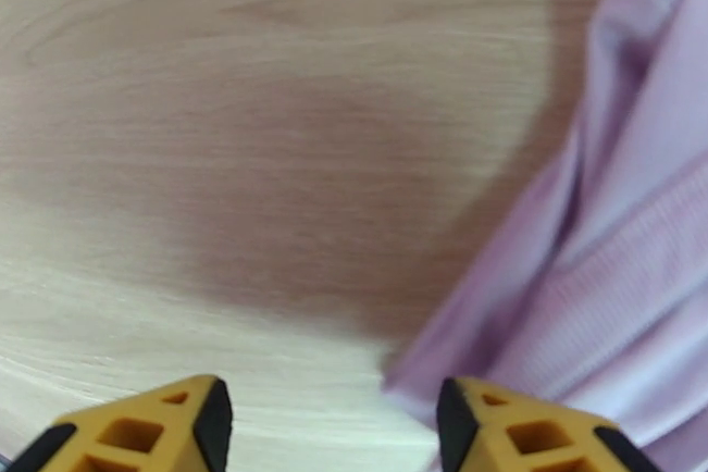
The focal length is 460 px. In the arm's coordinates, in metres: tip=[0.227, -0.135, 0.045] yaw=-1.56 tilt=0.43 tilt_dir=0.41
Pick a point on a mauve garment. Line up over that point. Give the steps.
Mauve garment: pixel (609, 302)
Where the gripper would land: (360, 326)
Gap right in the picture ≈ 0.063 m
Gap up in the picture ≈ 0.018 m
Picture right, in the arm's axes = (cos(yaw), sin(yaw)) = (cos(-1.56), sin(-1.56)) = (0.011, -1.000)
Picture up, in the arm's axes = (-sin(yaw), cos(yaw)) = (1.000, 0.011)
Move = gap right × picture right + gap up × picture up = 0.063 × (0.011, -1.000) + 0.018 × (1.000, 0.011) = (0.019, -0.063) m
Goal = tip + move = (0.227, -0.135) + (0.019, -0.063) = (0.246, -0.198) m
Distance to move = √(0.019² + (-0.063)²) = 0.066 m
Lined up before moving (within 0.02 m)? 0.066 ≥ 0.02, so no
